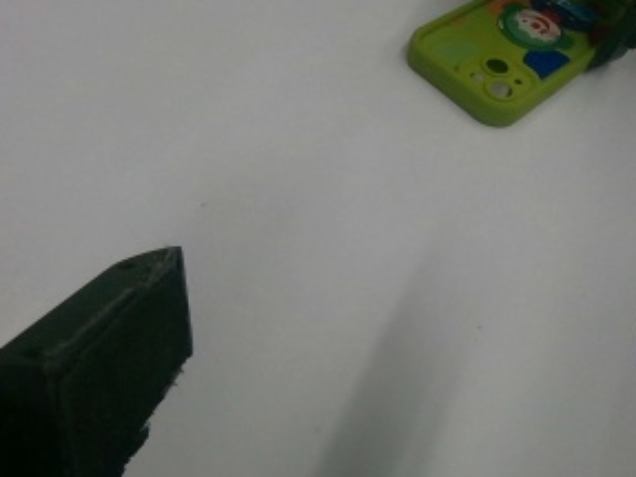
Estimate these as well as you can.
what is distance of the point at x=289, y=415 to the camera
Relative to the camera, the point at x=289, y=415 sits at a depth of 17.0 centimeters.

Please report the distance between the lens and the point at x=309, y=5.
The estimated depth of the point at x=309, y=5 from the camera is 28.8 centimeters.

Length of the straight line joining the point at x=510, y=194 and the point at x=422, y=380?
The distance separating the point at x=510, y=194 and the point at x=422, y=380 is roughly 10.0 centimeters.

